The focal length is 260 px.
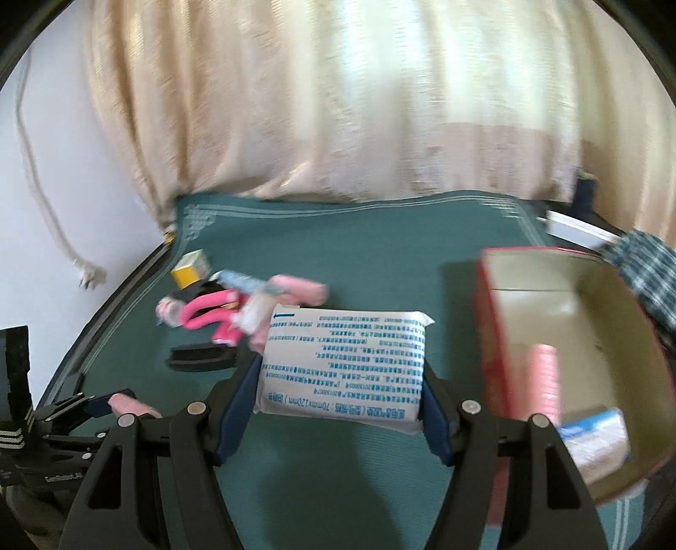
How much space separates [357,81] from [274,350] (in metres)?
0.42

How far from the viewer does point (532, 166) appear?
37.6 cm

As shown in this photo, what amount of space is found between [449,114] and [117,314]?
758 millimetres

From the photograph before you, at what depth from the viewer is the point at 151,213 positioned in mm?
468

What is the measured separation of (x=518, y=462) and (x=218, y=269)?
1.550 ft

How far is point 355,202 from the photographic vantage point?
0.52 meters

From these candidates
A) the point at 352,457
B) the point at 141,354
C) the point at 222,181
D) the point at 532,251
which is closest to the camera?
the point at 352,457

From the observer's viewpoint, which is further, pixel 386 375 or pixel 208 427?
pixel 386 375

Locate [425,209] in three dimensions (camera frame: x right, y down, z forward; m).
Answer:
(0.170, -0.145, 0.439)

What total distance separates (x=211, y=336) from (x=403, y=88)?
46.2 centimetres

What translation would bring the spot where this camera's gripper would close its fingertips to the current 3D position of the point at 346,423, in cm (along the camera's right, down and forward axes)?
(1.0, 7.1, 5.8)

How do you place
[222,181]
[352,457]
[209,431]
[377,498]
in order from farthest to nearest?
[222,181] > [352,457] > [377,498] > [209,431]

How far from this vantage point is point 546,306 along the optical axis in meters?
0.22

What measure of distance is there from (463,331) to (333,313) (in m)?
0.18

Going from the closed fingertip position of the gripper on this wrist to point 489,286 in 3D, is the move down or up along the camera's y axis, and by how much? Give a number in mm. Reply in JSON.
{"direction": "up", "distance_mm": 38}

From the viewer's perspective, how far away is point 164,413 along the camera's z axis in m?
0.22

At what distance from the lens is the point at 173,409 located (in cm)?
21.9

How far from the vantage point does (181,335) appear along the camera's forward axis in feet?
1.03

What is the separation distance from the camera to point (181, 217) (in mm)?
526

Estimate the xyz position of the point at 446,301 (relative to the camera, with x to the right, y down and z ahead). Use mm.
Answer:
(124, 14, 265)

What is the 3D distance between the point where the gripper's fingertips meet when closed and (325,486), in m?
0.11

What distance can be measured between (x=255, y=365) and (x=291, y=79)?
0.48 metres

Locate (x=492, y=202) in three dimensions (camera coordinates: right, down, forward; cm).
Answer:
(29.9, -15.9, 39.9)

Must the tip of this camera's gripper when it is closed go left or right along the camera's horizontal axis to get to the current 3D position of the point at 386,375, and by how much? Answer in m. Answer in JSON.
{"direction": "right", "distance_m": 0.018}

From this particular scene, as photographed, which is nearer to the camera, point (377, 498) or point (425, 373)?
point (425, 373)

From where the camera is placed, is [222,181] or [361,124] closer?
[361,124]

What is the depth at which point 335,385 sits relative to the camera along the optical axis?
0.09 metres
